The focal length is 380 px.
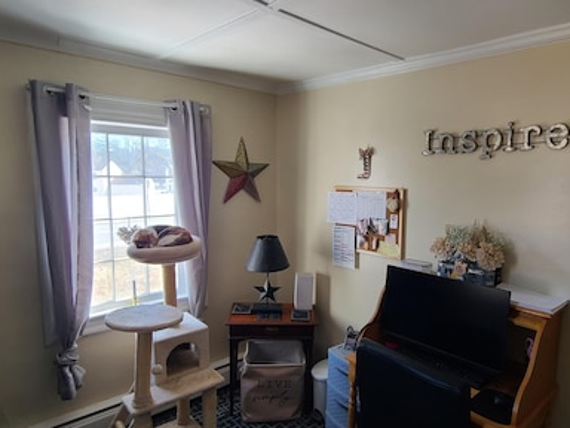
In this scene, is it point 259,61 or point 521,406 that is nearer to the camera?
point 521,406

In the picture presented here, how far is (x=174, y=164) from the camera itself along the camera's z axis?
243cm

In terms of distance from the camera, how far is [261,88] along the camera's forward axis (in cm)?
280

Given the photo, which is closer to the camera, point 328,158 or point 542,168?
point 542,168

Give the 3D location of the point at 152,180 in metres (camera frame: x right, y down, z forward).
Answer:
(-0.82, -0.21, 2.47)

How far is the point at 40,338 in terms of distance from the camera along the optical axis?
210cm

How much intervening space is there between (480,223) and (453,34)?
0.89 meters

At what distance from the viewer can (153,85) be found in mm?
2352

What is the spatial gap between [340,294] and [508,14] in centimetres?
183

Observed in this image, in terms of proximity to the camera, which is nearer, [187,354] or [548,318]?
[548,318]

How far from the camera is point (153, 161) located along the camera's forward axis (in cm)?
248

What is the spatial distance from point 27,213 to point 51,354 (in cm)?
75

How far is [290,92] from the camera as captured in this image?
2.83m

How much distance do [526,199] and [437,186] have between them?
1.45 ft

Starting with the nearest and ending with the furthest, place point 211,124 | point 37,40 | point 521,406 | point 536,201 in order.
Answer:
point 521,406 < point 536,201 < point 37,40 < point 211,124

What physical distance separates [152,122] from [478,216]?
1.90 m

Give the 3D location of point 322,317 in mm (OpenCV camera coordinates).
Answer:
(282, 740, 2740)

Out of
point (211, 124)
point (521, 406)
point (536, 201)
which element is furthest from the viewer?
point (211, 124)

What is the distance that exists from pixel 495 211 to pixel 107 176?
2.11 meters

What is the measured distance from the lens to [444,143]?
1950mm

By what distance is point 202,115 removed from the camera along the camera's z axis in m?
2.51

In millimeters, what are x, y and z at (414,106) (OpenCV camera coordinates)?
(723, -593, 2067)

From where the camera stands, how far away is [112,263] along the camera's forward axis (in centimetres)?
236
